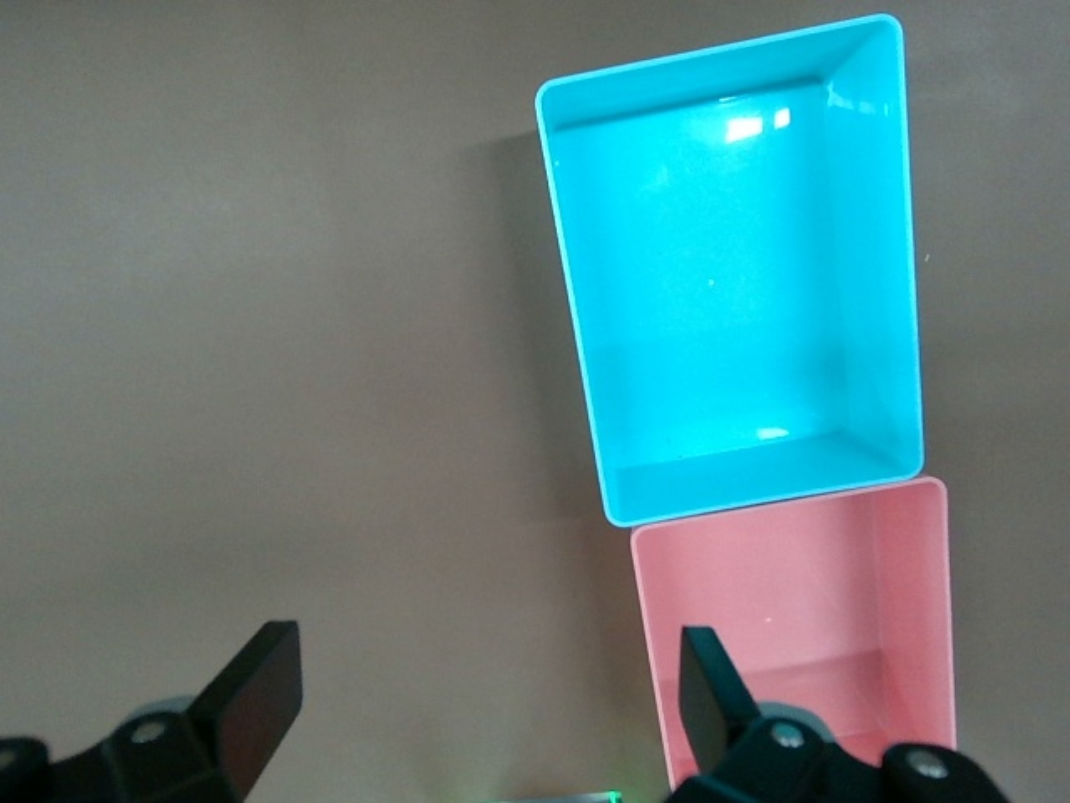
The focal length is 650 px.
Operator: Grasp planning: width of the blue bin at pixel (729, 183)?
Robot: I'd say 10.0 inches.
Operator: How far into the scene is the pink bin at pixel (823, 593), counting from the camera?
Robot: The depth is 23.9 inches.
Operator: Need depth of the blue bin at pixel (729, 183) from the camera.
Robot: Looks like 20.7 inches.
